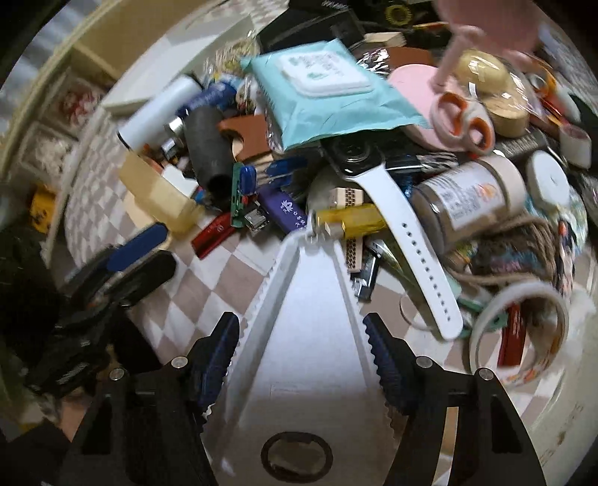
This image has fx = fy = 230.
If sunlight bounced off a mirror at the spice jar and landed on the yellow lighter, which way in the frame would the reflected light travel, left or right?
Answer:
Left
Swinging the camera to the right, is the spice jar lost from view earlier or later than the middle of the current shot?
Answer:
Later
